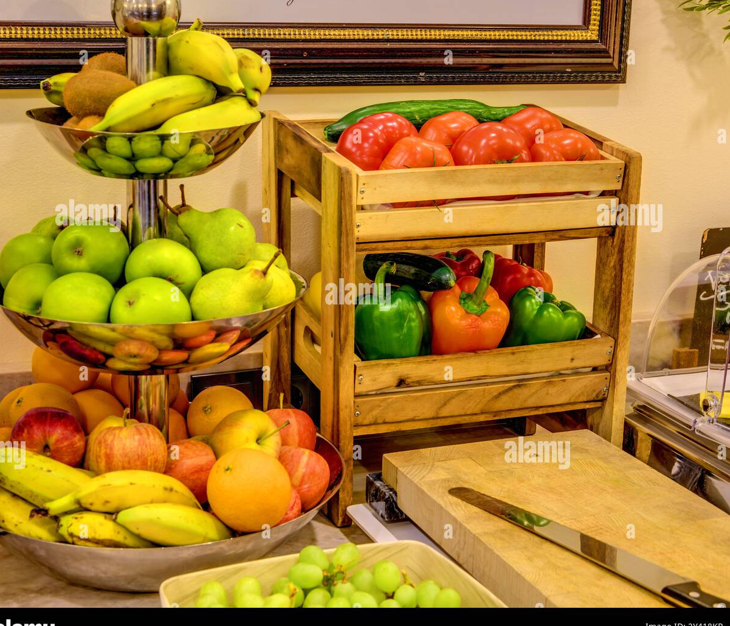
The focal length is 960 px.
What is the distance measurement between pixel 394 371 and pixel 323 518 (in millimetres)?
224

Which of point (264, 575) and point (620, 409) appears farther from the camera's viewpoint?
point (620, 409)

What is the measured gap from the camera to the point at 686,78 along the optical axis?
1720mm

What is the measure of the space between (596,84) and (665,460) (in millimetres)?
683

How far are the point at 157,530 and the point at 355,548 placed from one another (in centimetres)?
21

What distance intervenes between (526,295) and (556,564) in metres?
0.47

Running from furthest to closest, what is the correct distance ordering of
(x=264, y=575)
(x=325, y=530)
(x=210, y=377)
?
(x=210, y=377) → (x=325, y=530) → (x=264, y=575)

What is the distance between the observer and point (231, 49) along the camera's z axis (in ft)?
3.41

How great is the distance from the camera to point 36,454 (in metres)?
1.04

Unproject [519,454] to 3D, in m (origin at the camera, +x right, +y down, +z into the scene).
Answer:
(0.20, 0.19, 1.26)

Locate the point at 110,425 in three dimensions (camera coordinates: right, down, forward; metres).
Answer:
(-0.29, 0.13, 1.09)

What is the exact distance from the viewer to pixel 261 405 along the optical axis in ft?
5.19

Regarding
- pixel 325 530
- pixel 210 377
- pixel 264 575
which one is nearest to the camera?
pixel 264 575

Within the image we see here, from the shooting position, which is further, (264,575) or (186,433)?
(186,433)

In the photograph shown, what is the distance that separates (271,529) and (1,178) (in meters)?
0.70

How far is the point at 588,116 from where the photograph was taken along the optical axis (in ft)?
5.49

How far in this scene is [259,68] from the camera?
106 cm

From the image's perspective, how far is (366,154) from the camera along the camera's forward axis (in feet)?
4.07

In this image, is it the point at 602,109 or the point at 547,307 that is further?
the point at 602,109

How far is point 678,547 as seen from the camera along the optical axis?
3.42ft

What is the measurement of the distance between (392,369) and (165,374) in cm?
30

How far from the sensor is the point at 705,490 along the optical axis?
125cm

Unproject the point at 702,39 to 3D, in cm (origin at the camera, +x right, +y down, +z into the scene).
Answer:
(60, -49, 171)
